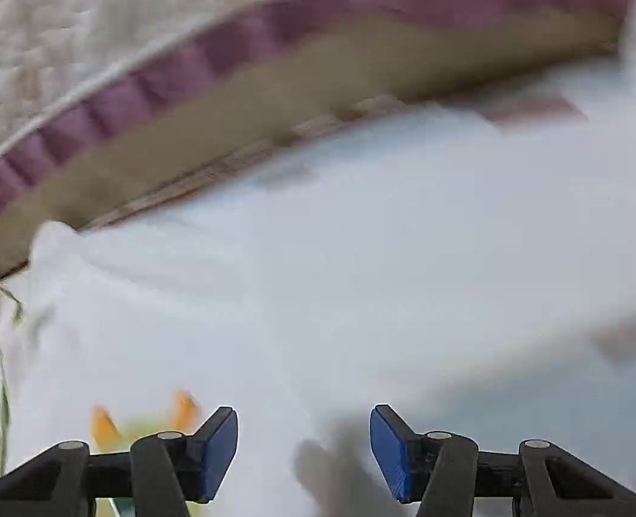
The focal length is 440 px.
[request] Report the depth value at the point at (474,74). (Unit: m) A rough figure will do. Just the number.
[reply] 0.35
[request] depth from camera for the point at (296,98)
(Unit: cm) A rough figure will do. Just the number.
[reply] 38
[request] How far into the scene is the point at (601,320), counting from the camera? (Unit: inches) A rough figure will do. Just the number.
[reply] 7
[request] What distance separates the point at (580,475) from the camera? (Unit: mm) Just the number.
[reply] 69
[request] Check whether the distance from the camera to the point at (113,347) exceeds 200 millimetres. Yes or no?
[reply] Yes.
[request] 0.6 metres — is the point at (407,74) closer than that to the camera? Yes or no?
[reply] Yes.
